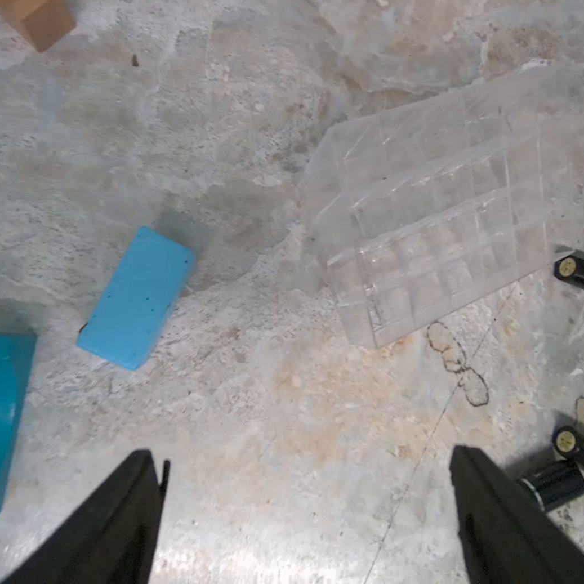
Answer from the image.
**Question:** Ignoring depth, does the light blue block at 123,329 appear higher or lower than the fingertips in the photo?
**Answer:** Higher.

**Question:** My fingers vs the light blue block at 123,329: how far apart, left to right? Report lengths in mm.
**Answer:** Left: 81 mm.

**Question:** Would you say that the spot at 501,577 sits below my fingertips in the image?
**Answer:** Yes.

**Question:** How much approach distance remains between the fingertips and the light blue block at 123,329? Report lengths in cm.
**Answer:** 7.4 cm.

